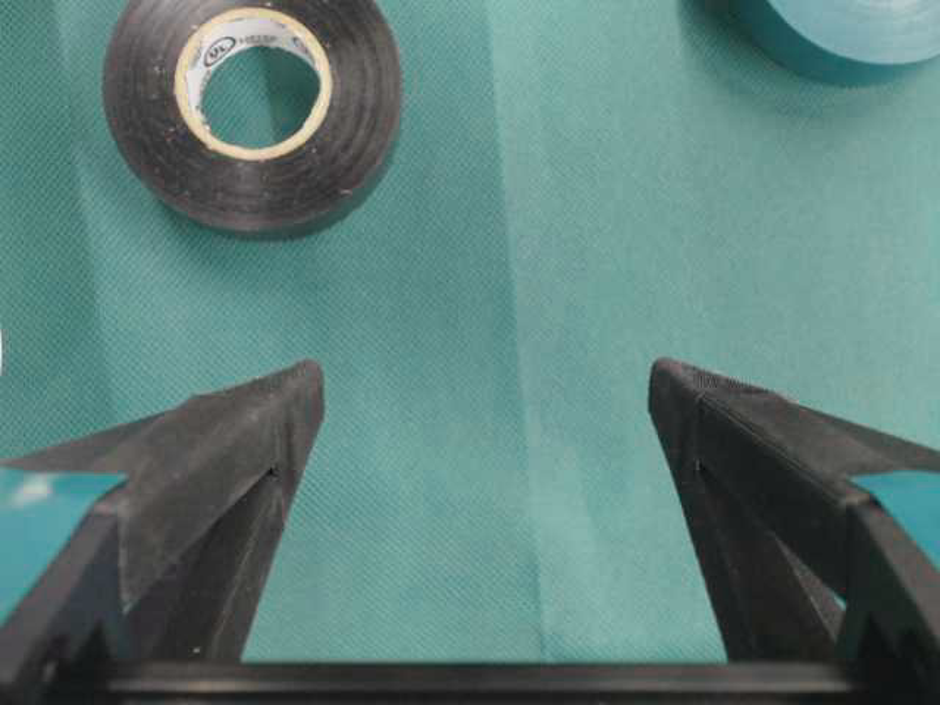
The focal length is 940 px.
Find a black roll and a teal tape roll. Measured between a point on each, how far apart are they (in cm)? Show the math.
Black roll: pixel (298, 182), depth ≈ 22.0 cm
Teal tape roll: pixel (846, 43), depth ≈ 23.2 cm
Difference across the image ≈ 13.9 cm
Depth difference = 23.2 - 22.0 = 1.2 cm
Total distance = sqrt(difference across the image^2 + depth difference^2) = sqrt(13.9^2 + 1.2^2) = 14.0 cm
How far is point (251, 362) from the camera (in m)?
0.236
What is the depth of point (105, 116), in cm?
23.6
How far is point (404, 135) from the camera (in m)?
0.242
